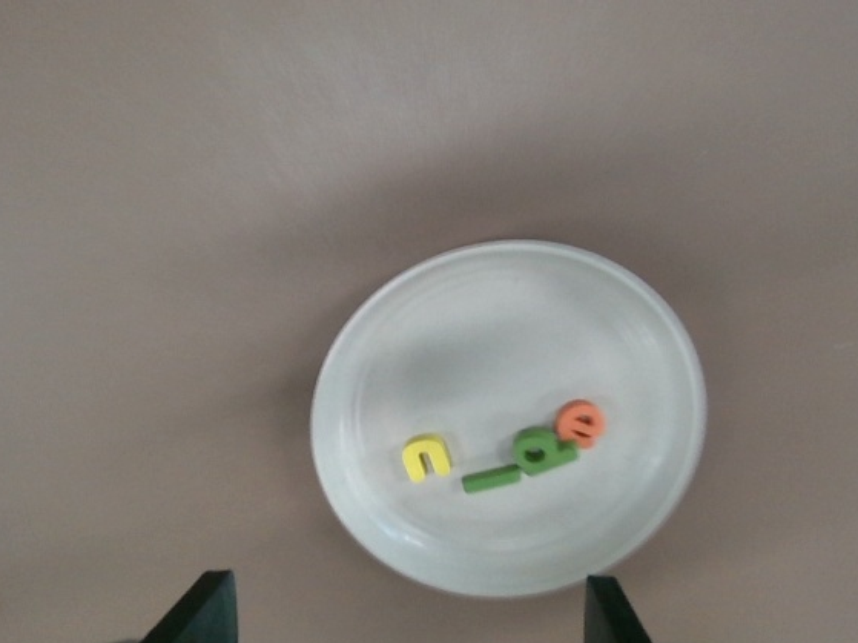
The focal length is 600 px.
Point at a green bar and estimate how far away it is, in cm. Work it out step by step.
Location: (498, 476)
Opposite edges: (464, 485), (519, 471)
Size in the image = sqrt((519 - 464)^2 + (485 - 471)^2) = 57 px
True size ≈ 3.1 cm
Distance from the camera = focal length * true size / size in the image = 600 * 3.1 / 57 = 32.6 cm
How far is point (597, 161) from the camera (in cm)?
28.0
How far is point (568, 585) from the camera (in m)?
0.33
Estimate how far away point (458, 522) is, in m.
0.34
